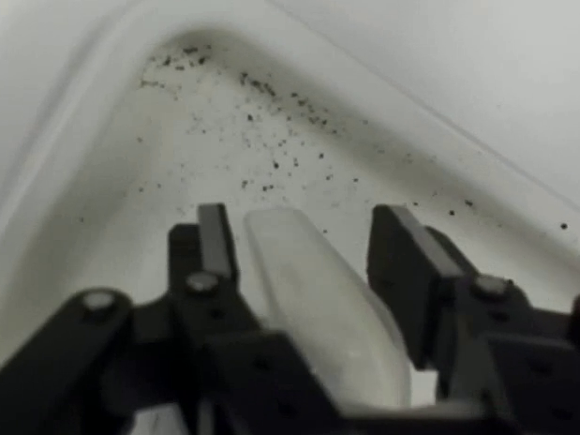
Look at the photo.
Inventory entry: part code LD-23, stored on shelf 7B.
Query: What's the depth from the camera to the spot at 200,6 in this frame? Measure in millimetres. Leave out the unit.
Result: 173
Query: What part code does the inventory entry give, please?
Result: LD-23
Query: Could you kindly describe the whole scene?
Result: A black two-fingered gripper reaches in from the bottom of the view, with a pale, elongated object between its fingers. Beyond it is a white surface with raised edges and a rounded corner, like a tray. Many small dark specks are scattered over it, mostly near the corner and along one edge.
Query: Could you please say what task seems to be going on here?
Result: The robot seems to be using a pale tool to clean up or gather dark specks.
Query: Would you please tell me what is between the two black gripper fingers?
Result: A pale, elongated object with a rounded end
